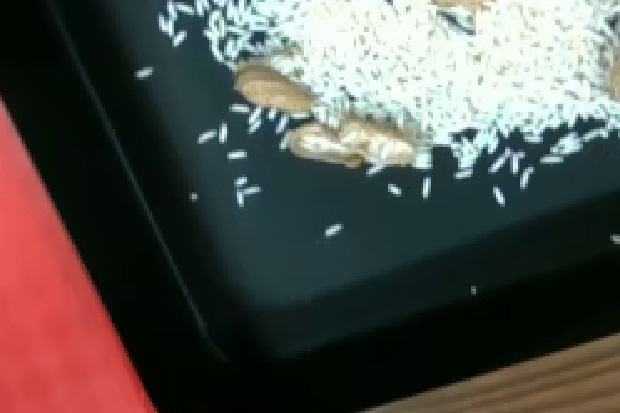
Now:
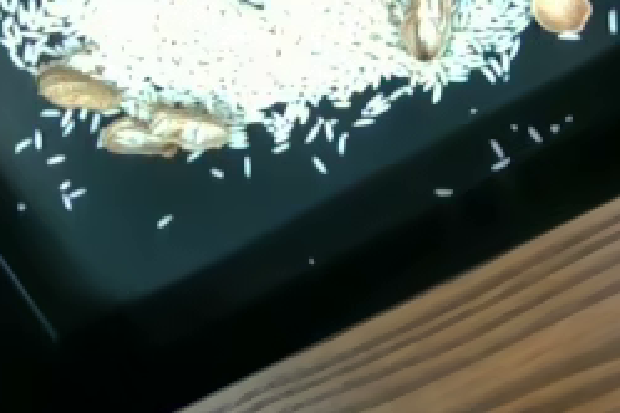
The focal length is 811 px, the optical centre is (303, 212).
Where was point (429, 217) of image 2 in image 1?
[600, 263]
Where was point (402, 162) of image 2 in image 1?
[583, 204]
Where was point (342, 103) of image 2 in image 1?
[533, 137]
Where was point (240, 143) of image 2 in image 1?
[424, 163]
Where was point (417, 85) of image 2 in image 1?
[612, 130]
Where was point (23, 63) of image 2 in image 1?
[223, 57]
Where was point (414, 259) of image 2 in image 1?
[585, 303]
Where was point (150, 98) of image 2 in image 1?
[342, 107]
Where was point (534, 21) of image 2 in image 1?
out of view
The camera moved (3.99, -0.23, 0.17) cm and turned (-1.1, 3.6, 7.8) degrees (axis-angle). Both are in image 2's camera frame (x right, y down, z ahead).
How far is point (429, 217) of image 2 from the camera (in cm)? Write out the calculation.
Match in image 1: (600, 263)
Lens distortion: small
Without the rotation = (600, 263) rotated by (1.1, -3.6, -7.8) degrees = (546, 210)
Disparity in x = 546 - 429 = 117 px
Pixels from centre = 546 - 303 = 243 px
Depth = (focal length * move right - pixels from centre * move ahead) / disparity = (811 * 3.99 - 243 * 0.17) / 117 = (3235.89 - 41.31) / 117 = 3194.58 / 117 = 27.3 cm
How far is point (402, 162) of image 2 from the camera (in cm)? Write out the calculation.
Match in image 1: (583, 204)
Lens distortion: small
Without the rotation = (583, 204) rotated by (1.1, -3.6, -7.8) degrees = (523, 155)
Disparity in x = 523 - 402 = 121 px
Pixels from centre = 523 - 303 = 220 px
Depth = (focal length * move right - pixels from centre * move ahead) / disparity = (811 * 3.99 - 220 * 0.17) / 121 = (3235.89 - 37.4) / 121 = 3198.49 / 121 = 26.4 cm
